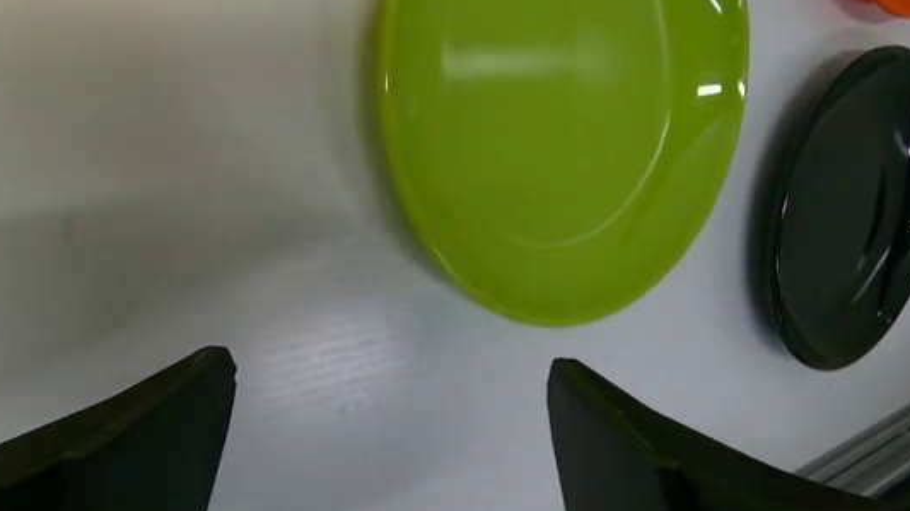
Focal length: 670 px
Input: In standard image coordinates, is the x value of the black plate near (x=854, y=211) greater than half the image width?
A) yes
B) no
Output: A
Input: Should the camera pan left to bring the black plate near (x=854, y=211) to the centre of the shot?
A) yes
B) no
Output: B
